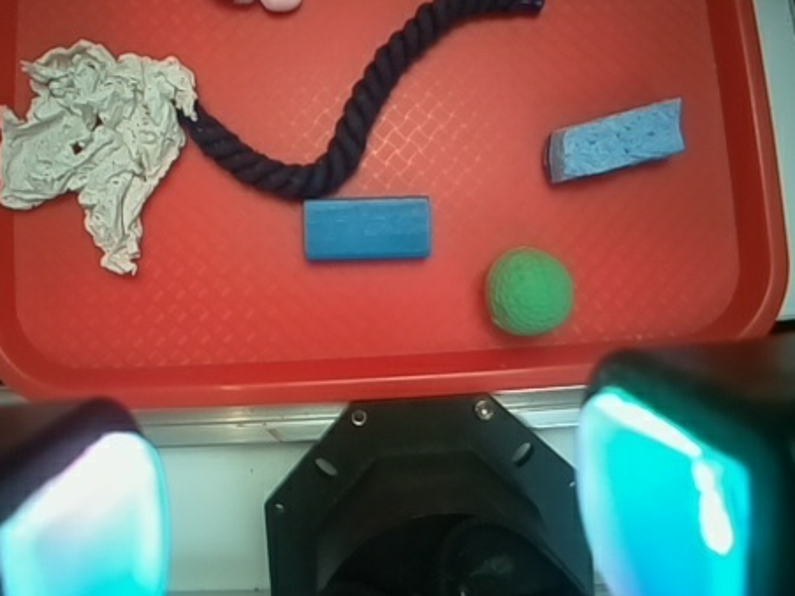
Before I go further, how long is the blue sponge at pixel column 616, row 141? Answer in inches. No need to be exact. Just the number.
3
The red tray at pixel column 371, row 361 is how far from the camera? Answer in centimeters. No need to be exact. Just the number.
29
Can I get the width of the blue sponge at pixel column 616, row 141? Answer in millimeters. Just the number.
25
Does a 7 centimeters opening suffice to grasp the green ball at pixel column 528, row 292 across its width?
yep
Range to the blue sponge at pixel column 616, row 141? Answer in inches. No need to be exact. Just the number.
11
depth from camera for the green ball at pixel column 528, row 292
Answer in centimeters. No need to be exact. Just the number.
26
